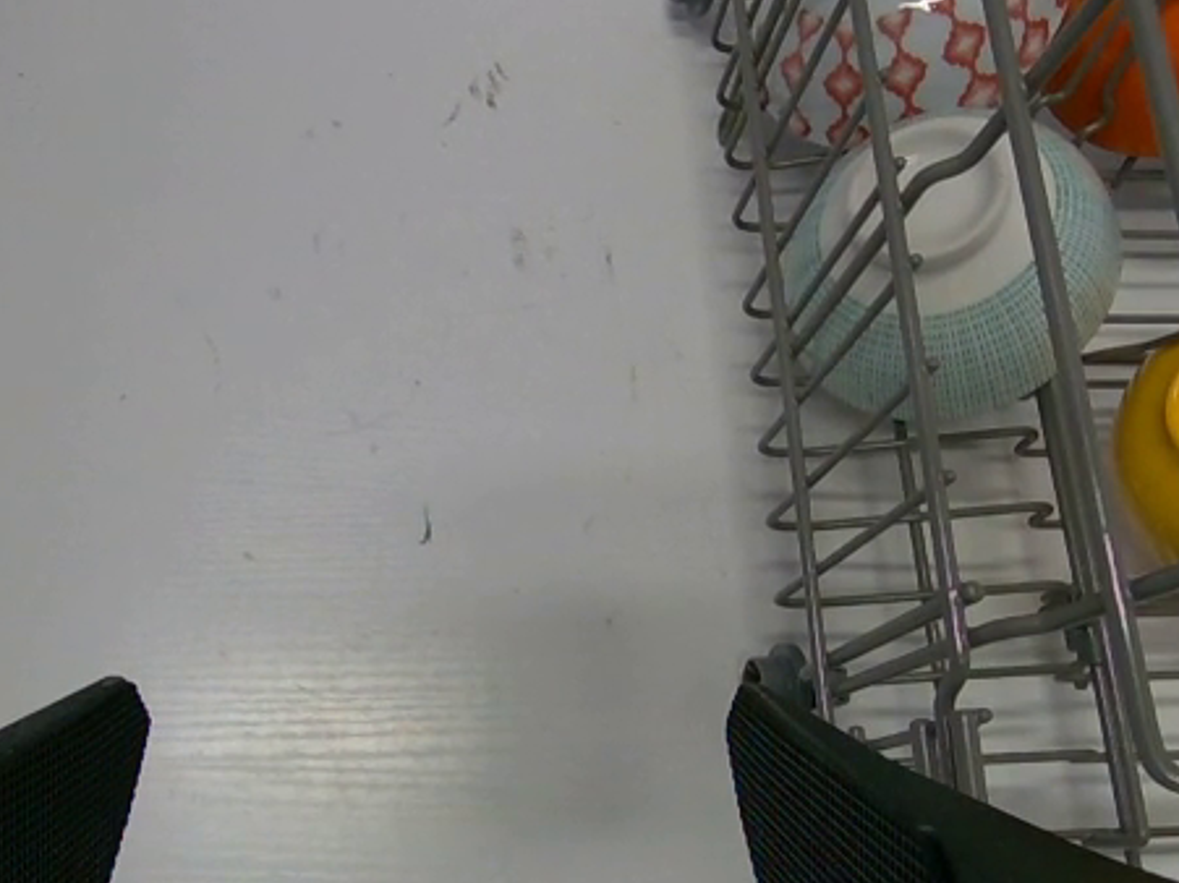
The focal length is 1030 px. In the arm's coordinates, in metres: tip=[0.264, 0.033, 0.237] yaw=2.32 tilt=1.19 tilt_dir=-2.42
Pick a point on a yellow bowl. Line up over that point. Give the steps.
Yellow bowl: at (1175, 458)
Where the gripper would land: (422, 828)
Gap right in the picture ≈ 0.244 m
Gap up in the picture ≈ 0.114 m
Picture right, in the arm's axes = (cos(yaw), sin(yaw)) = (cos(2.32), sin(2.32)) = (-0.681, 0.732)
Picture up, in the arm's axes = (-sin(yaw), cos(yaw)) = (-0.732, -0.681)
Move = gap right × picture right + gap up × picture up = 0.244 × (-0.681, 0.732) + 0.114 × (-0.732, -0.681) = (-0.250, 0.101) m
New position = tip + move = (0.264, 0.033) + (-0.250, 0.101) = (0.014, 0.134) m
Length of the move = √((-0.250)² + 0.101²) = 0.270 m
Already lined up (within 0.02 m)? 0.270 ≥ 0.02, so no
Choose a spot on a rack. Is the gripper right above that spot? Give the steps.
Rack: at (989, 638)
Where the gripper would land: (422, 828)
Gap right in the picture ≈ 0.128 m
Gap up in the picture ≈ 0.032 m
Picture right, in the arm's axes = (cos(yaw), sin(yaw)) = (cos(2.32), sin(2.32)) = (-0.681, 0.732)
Picture up, in the arm's axes = (-sin(yaw), cos(yaw)) = (-0.732, -0.681)
Move = gap right × picture right + gap up × picture up = 0.128 × (-0.681, 0.732) + 0.032 × (-0.732, -0.681) = (-0.111, 0.072) m
New position = tip + move = (0.264, 0.033) + (-0.111, 0.072) = (0.153, 0.105) m
Length of the move = √((-0.111)² + 0.072²) = 0.132 m
Lined up (within 0.02 m)? 0.132 ≥ 0.02, so no
